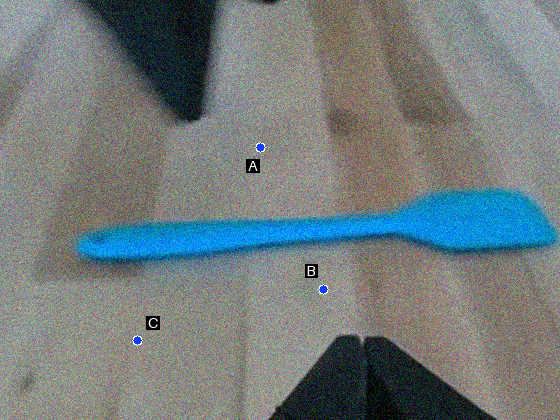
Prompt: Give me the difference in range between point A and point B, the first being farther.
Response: 80 millimeters

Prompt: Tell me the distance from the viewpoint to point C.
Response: 231 millimeters

